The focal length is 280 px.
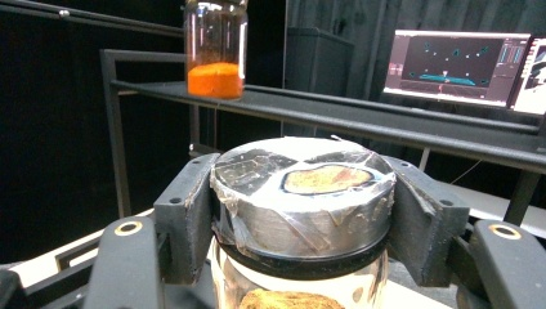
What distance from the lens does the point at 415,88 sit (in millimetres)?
1576

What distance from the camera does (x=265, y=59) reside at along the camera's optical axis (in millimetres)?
1311

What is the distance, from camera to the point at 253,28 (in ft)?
4.29

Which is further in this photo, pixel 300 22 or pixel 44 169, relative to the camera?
pixel 300 22

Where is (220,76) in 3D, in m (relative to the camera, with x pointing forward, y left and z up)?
(0.236, 0.044, 0.065)

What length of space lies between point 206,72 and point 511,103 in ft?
5.44

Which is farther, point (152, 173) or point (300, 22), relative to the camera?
point (300, 22)

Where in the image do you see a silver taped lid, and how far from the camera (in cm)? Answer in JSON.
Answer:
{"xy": [303, 193], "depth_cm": 7.3}

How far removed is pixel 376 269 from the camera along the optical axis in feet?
0.26

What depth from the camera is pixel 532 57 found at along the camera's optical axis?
1.28 m

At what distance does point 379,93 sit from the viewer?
1848 millimetres

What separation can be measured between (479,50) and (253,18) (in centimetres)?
113.5

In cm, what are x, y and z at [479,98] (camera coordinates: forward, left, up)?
(141.6, -105.6, 28.4)

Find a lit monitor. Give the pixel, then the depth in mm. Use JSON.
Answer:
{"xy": [461, 63], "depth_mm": 1436}

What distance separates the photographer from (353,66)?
1933 millimetres

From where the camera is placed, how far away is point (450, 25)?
156.4 cm

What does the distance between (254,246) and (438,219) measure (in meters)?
0.05

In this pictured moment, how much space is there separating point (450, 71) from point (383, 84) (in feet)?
1.14
